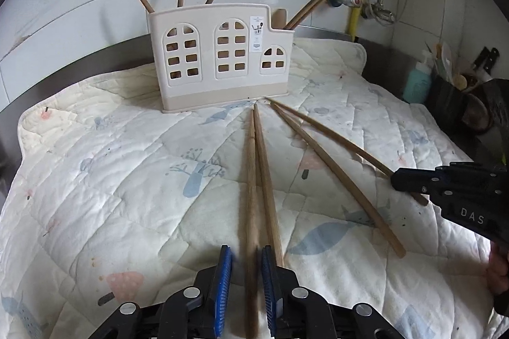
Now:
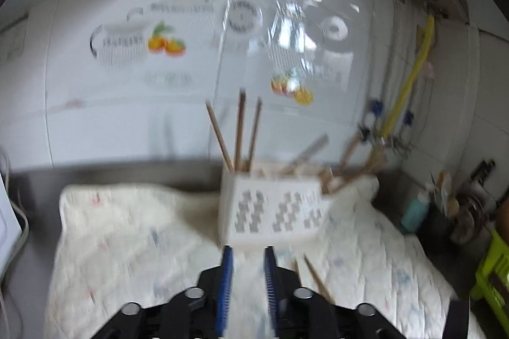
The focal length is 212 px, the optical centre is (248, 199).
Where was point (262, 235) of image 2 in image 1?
[205, 81]
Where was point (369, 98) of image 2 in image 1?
out of view
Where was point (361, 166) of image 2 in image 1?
[339, 32]
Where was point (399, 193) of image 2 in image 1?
[395, 71]
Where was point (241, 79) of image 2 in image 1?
out of view
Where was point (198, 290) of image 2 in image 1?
on the gripper
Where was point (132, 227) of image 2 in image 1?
[79, 124]
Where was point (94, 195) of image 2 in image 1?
[43, 109]
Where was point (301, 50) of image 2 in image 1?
out of view
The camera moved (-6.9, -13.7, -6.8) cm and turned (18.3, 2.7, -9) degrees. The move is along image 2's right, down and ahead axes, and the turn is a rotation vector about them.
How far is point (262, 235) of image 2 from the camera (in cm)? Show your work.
Match in image 1: (205, 81)
Lens distortion: too large to triangulate
Estimated depth ≈ 34.0 cm
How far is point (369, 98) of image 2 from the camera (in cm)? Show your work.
Match in image 1: out of view, so can't triangulate
Estimated depth ≈ 42.2 cm
